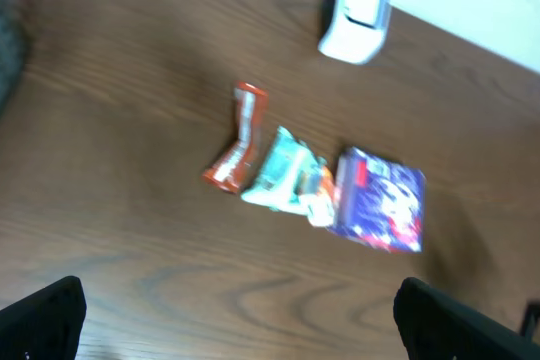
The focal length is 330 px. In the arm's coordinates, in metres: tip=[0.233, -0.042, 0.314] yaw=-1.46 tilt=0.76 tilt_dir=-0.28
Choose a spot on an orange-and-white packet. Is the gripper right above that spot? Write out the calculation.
Orange-and-white packet: at (224, 175)
Spot straight below the gripper: (147, 266)
Error right in the image ≈ 0.087 m
Error up in the image ≈ 0.116 m
Image right, in the arm's axes = (cos(yaw), sin(yaw)) = (cos(-1.46), sin(-1.46)) = (0.111, -0.994)
Image up, in the arm's axes = (-sin(yaw), cos(yaw)) = (0.994, 0.111)
Move = error right × image right + error up × image up = 0.087 × (0.111, -0.994) + 0.116 × (0.994, 0.111) = (0.125, -0.074) m
Target = tip + move = (0.233, -0.042) + (0.125, -0.074) = (0.358, -0.116) m
Distance to move = √(0.125² + (-0.074)²) = 0.145 m
Lined up (within 0.02 m)? 0.145 ≥ 0.02, so no
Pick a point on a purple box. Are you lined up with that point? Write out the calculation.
Purple box: at (380, 186)
Spot straight below the gripper: (147, 266)
Error right in the image ≈ 0.304 m
Error up in the image ≈ 0.110 m
Image right, in the arm's axes = (cos(yaw), sin(yaw)) = (cos(-1.46), sin(-1.46)) = (0.111, -0.994)
Image up, in the arm's axes = (-sin(yaw), cos(yaw)) = (0.994, 0.111)
Move = error right × image right + error up × image up = 0.304 × (0.111, -0.994) + 0.110 × (0.994, 0.111) = (0.143, -0.290) m
Target = tip + move = (0.233, -0.042) + (0.143, -0.290) = (0.376, -0.332) m
Distance to move = √(0.143² + (-0.290)²) = 0.323 m
Lined up (within 0.02 m)? 0.323 ≥ 0.02, so no
